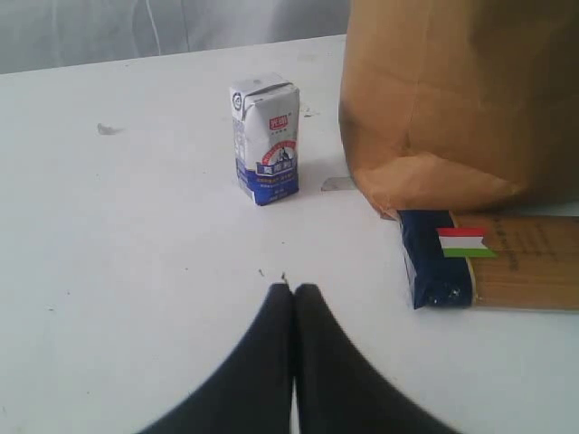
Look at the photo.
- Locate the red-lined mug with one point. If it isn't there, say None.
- None
- What depth would a depth sensor at the camera report for the small milk carton? Round it. If it isn't there, say None.
- 35cm
